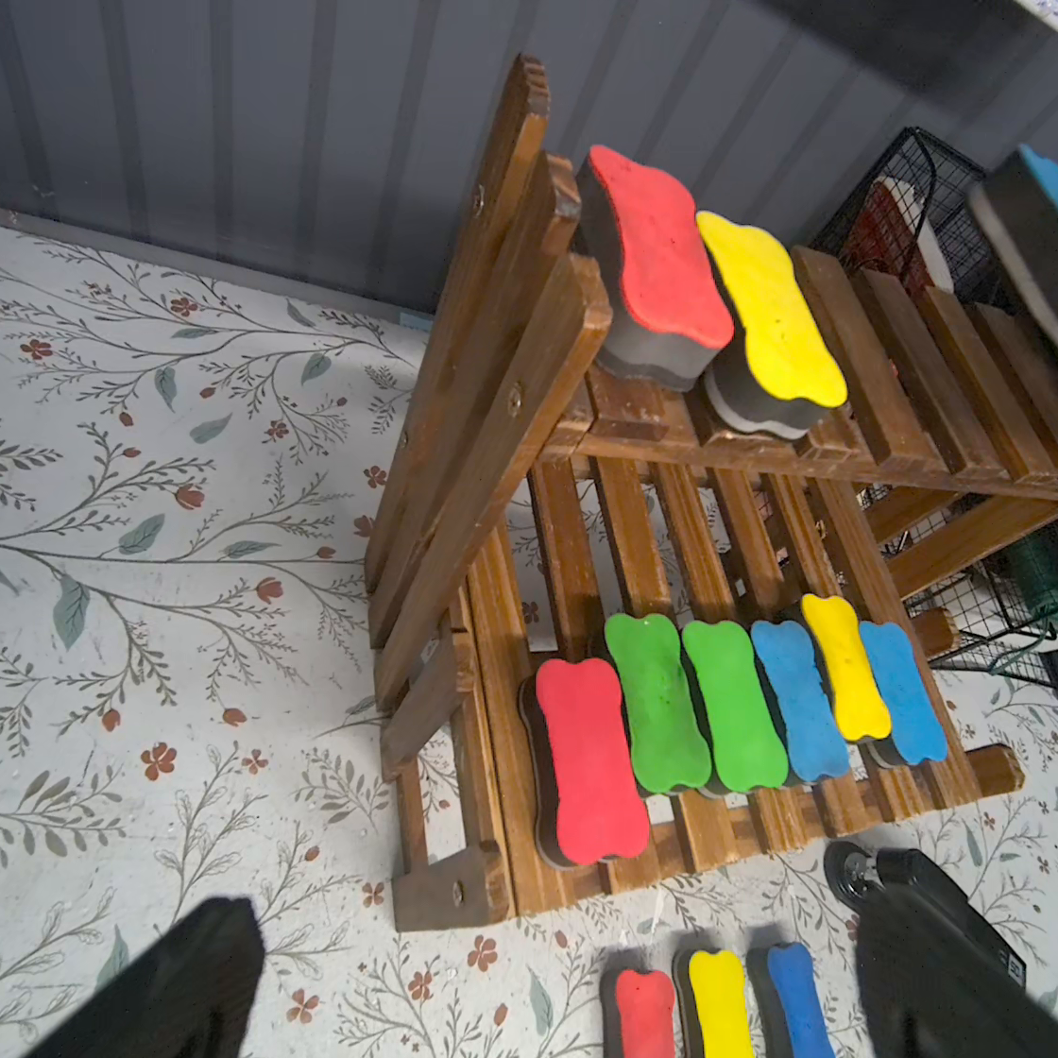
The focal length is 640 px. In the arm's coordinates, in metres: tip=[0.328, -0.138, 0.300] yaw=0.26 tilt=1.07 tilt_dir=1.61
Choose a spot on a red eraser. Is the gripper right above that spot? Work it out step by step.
Red eraser: pixel (665, 281)
Spot straight below the gripper: (336, 972)
Offset right in the picture ~ 0.029 m
Offset up in the picture ~ 0.145 m
Picture right, in the arm's axes = (cos(yaw), sin(yaw)) = (cos(0.26), sin(0.26)) = (0.966, 0.257)
Picture up, in the arm's axes = (-sin(yaw), cos(yaw)) = (-0.257, 0.966)
Move = offset right * picture right + offset up * picture up = 0.029 * (0.966, 0.257) + 0.145 * (-0.257, 0.966) = (-0.009, 0.148) m
New position = tip + move = (0.328, -0.138) + (-0.009, 0.148) = (0.319, 0.010) m
Distance to move = sqrt((-0.009)**2 + 0.148**2) = 0.148 m
Lined up (within 0.02 m)? 0.148 >= 0.02, so no
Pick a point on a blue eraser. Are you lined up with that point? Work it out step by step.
Blue eraser: pixel (785, 643)
Spot straight below the gripper: (336, 972)
Offset right in the picture ~ 0.165 m
Offset up in the picture ~ 0.122 m
Picture right, in the arm's axes = (cos(yaw), sin(yaw)) = (cos(0.26), sin(0.26)) = (0.966, 0.257)
Picture up, in the arm's axes = (-sin(yaw), cos(yaw)) = (-0.257, 0.966)
Move = offset right * picture right + offset up * picture up = 0.165 * (0.966, 0.257) + 0.122 * (-0.257, 0.966) = (0.128, 0.160) m
New position = tip + move = (0.328, -0.138) + (0.128, 0.160) = (0.456, 0.022) m
Distance to move = sqrt(0.128**2 + 0.160**2) = 0.205 m
Lined up (within 0.02 m)? 0.205 >= 0.02, so no
